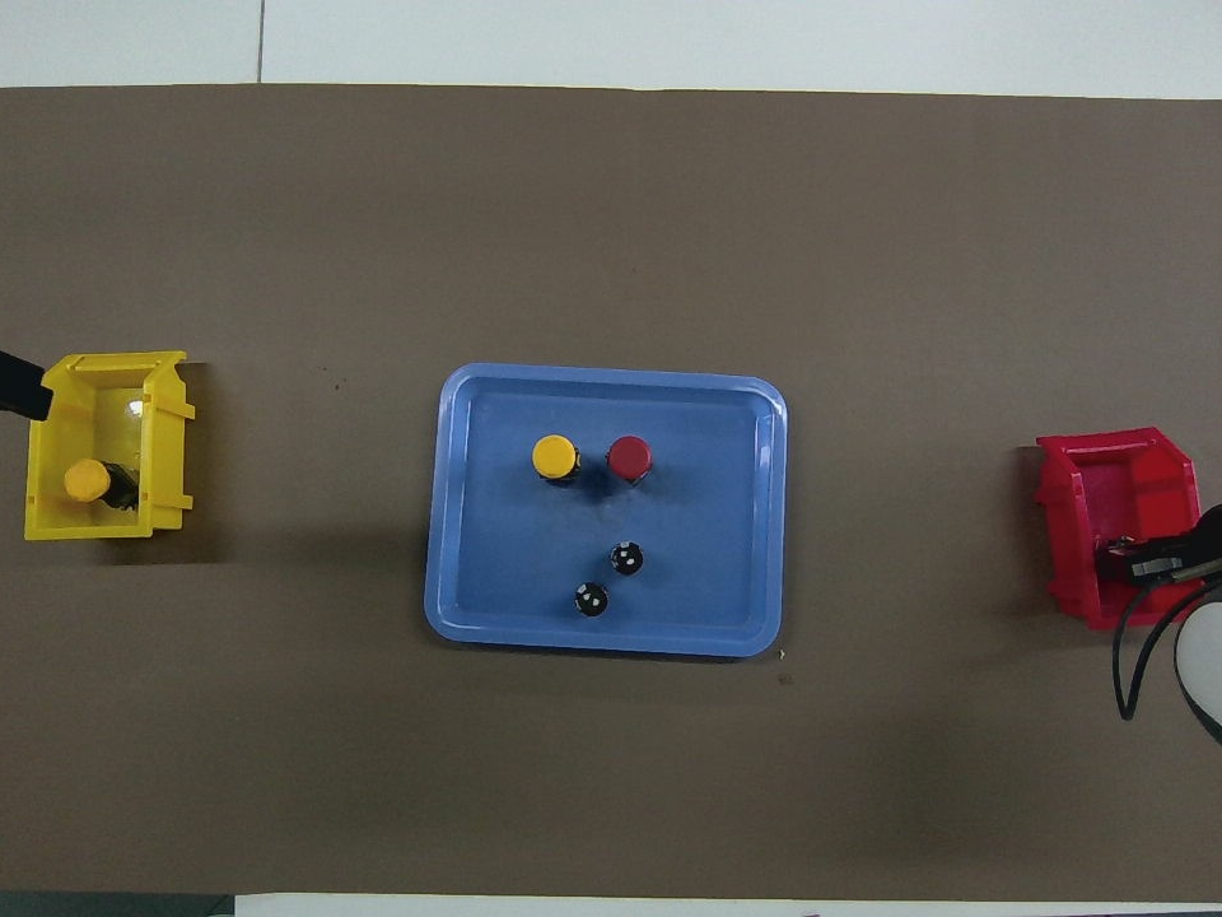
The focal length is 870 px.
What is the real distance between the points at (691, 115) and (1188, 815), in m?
0.828
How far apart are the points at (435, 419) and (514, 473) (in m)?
0.093
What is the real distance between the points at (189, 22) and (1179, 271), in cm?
105.2
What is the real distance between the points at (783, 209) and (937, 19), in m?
0.265
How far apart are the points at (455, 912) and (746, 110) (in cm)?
83.2
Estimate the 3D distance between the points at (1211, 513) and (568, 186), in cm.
63.5
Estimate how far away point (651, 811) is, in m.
0.817
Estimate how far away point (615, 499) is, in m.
0.849
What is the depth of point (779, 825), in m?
0.816
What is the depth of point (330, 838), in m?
0.814
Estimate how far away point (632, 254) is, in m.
0.882
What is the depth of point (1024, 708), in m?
0.830
